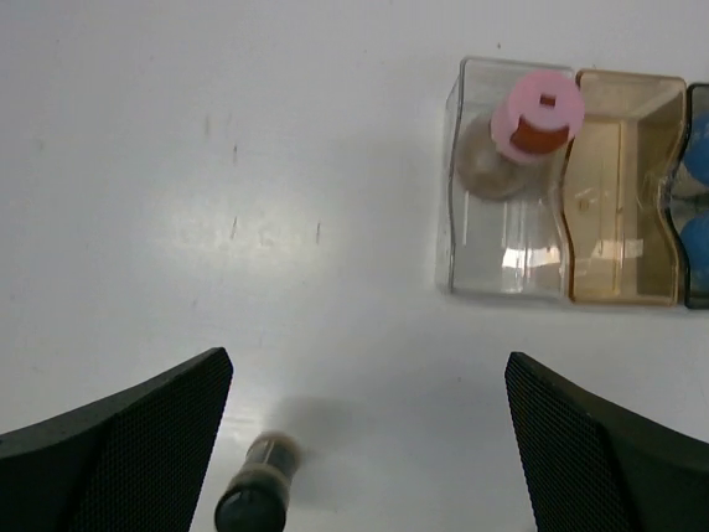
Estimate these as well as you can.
**how far sideways is the pink-capped bottle seen at (536, 113) from the tool tip**
Right by 9.0 cm

**how far forward along the gripper's pointing direction is the pink-capped bottle seen at (536, 113) relative to the finger tips**
~18.0 cm

